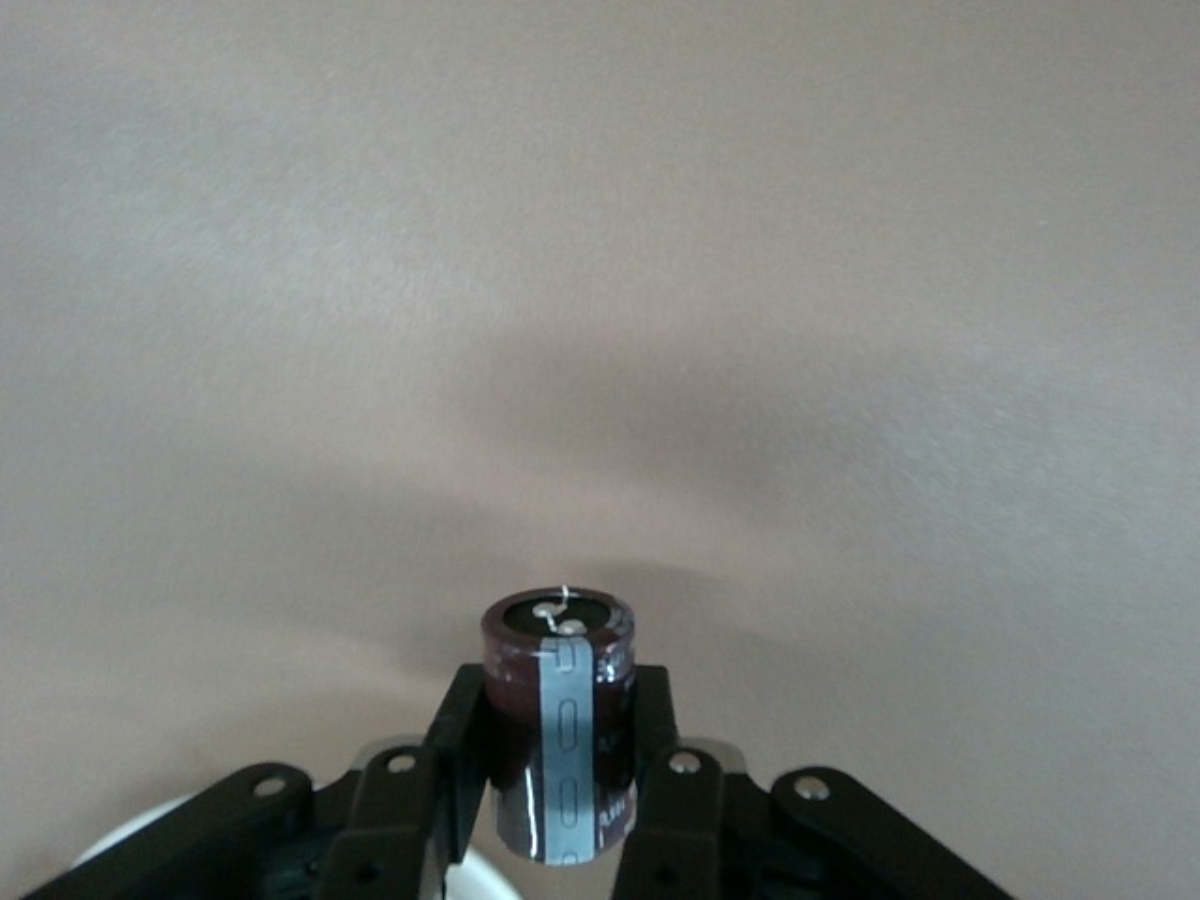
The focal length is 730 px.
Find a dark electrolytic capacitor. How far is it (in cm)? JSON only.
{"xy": [555, 642], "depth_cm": 12.9}
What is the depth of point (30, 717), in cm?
19.9
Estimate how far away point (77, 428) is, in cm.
18.6
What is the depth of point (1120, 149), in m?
0.180
